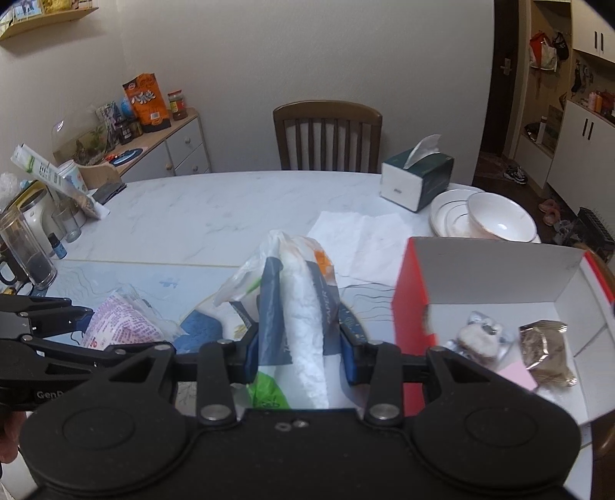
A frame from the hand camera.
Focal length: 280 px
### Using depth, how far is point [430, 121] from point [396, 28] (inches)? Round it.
17 inches

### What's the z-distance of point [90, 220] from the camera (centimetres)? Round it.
58 centimetres

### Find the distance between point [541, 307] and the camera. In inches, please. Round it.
12 inches

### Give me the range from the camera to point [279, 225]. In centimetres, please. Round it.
49 centimetres

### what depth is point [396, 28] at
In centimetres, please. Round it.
78 centimetres

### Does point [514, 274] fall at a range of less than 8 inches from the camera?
no

